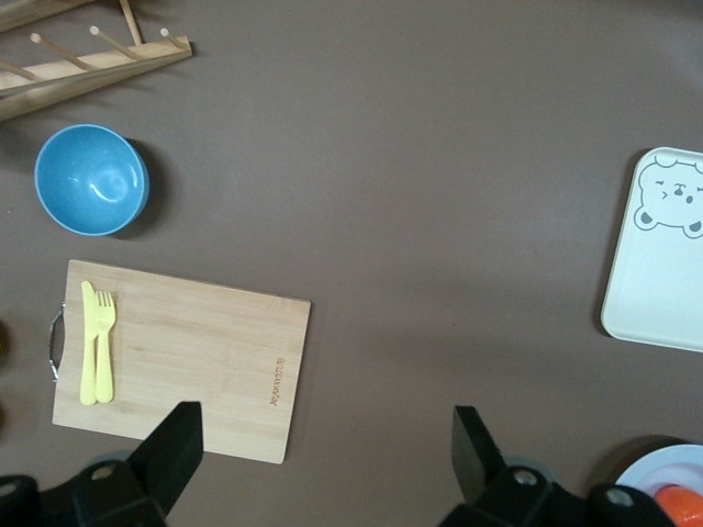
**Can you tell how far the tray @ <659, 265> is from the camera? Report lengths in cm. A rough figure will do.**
58 centimeters.

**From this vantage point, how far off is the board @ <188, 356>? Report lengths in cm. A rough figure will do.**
58 centimeters.

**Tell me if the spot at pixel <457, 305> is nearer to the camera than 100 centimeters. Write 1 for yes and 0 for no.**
1

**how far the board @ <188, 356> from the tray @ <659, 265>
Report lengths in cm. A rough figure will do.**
66 centimeters.

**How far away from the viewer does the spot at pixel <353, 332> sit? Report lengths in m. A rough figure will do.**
0.59 meters.

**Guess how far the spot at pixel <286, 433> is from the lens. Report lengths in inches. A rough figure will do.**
24 inches.

